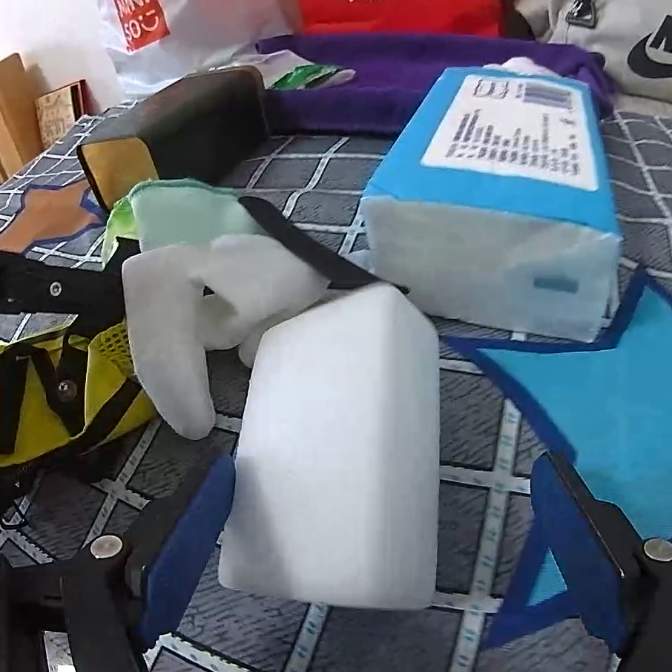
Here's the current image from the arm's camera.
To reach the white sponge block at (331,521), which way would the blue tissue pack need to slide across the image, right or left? left
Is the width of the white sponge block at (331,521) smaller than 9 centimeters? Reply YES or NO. YES
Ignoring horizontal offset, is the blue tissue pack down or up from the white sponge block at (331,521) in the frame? up
